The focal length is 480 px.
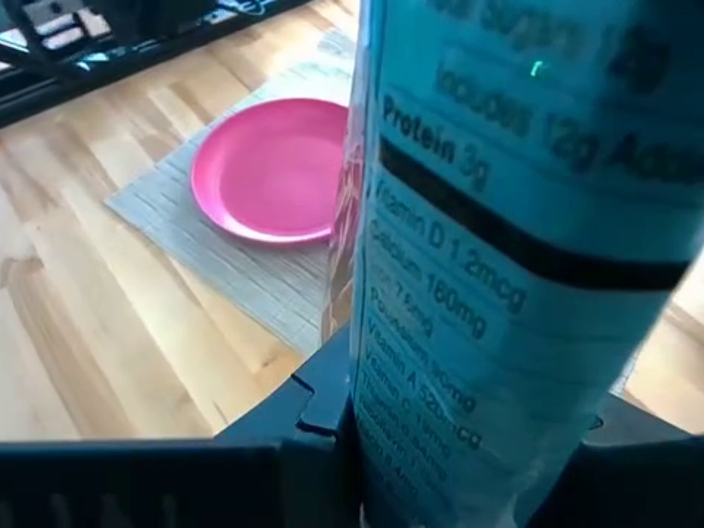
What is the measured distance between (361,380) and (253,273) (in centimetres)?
37.3

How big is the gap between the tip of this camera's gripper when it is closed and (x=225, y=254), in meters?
0.366

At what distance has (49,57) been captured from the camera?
54.0cm

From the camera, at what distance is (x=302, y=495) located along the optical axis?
4.2cm

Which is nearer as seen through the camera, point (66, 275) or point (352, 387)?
point (352, 387)

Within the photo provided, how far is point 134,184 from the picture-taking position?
1.642 ft

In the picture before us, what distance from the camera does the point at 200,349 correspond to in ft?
1.305

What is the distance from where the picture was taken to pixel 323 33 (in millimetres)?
642

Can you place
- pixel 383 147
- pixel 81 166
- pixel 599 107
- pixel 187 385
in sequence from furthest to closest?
pixel 81 166, pixel 187 385, pixel 383 147, pixel 599 107

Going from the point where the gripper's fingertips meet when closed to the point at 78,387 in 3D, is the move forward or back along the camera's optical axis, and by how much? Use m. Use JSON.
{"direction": "forward", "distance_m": 0.277}

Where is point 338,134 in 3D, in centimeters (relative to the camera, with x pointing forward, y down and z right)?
(51.3, -13.8, -1.4)

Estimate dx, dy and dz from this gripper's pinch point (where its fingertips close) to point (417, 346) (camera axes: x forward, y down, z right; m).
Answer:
(-0.049, -0.008, -0.011)

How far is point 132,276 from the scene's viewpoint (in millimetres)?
440

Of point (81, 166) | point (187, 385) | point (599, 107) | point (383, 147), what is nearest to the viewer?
point (599, 107)

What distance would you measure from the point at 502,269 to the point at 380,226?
0.75 inches

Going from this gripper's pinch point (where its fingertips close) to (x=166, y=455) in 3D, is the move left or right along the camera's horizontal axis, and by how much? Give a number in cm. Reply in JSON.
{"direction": "left", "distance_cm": 3.2}

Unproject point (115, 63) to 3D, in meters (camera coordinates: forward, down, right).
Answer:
(0.583, -0.236, -0.278)

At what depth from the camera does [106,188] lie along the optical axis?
50.0cm

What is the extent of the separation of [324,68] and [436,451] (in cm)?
60.3

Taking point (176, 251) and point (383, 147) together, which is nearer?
point (383, 147)

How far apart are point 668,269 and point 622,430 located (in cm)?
2.7

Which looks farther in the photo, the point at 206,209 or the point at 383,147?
the point at 206,209

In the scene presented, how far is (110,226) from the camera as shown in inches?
18.58

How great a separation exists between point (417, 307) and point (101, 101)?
2.061 ft

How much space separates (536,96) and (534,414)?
3.4 cm

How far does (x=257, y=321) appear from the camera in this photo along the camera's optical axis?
40.8cm

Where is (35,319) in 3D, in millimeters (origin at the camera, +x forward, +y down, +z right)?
(420, 46, -265)
